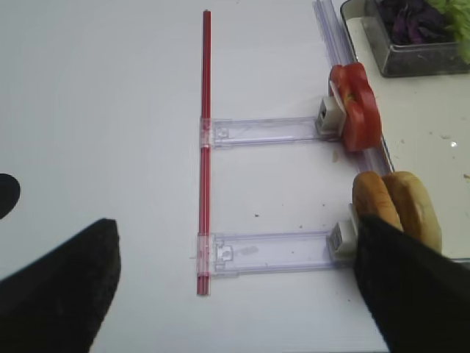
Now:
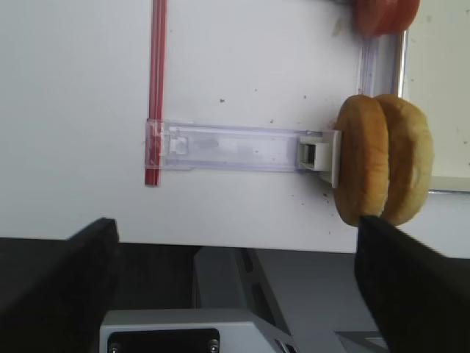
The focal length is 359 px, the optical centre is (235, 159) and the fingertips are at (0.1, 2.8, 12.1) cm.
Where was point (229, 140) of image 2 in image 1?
[267, 246]
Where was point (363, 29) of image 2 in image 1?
[349, 147]
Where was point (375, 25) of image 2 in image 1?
[355, 140]
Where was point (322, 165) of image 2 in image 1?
[346, 237]
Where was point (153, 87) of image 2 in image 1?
[202, 211]
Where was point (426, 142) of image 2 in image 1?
[416, 183]
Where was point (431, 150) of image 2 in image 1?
[423, 188]
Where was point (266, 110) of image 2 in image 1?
[294, 218]
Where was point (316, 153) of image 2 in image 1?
[341, 231]
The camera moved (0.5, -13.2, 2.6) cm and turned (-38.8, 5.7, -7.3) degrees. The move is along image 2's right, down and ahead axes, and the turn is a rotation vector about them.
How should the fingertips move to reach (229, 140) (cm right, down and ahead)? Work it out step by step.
Same point in image 1: (267, 246)
Lens distortion: small
Corrected for the turn = (267, 246) rotated by (38.8, -5.7, 7.3) degrees = (236, -8)
Disparity in y = -8 − 140 = -148 px
Pixels from centre = -8 − 159 = -167 px
Depth = (focal length × move down − pixels from centre × move ahead) ÷ disparity = (359 × (-13.2) − (-167) × 2.6) ÷ (-148) = (-4738.8 − (-434.2)) ÷ (-148) = -4304.6 ÷ (-148) = 29.1 cm
Right of the camera = (x − centre x) × depth ÷ focal length = (229 − 235) × 29.1 ÷ 359 = -0.5 cm
Down from the camera = (y − centre y) × depth ÷ focal length = (140 − 159) × 29.1 ÷ 359 = -1.5 cm
Offset = (right, down, depth) − fingertips = (-0.5, -1.5, 29.1) − (0.1, 2.8, 12.1) = (-0.6, -4.3, 17.0) cm
Between the fingers? no
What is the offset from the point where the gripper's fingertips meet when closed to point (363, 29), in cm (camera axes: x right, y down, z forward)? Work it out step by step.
Same point in image 1: (349, 147)
Lens distortion: small
Corrected for the turn = (349, 147) rotated by (38.8, -5.7, 7.3) degrees = (356, -124)
Disparity in y = -124 − 29 = -153 px
Pixels from centre = -124 − 159 = -283 px
Depth = (focal length × move down − pixels from centre × move ahead) ÷ disparity = (359 × (-13.2) − (-283) × 2.6) ÷ (-153) = (-4738.8 − (-735.8)) ÷ (-153) = -4003 ÷ (-153) = 26.2 cm
Right of the camera ≈ 9.2 cm
Down from the camera ≈ -9.3 cm
Offset = (right, down, depth) − fingertips = (9.2, -9.3, 26.2) − (0.1, 2.8, 12.1) = (9.1, -12.1, 14.1) cm
Between the fingers? no
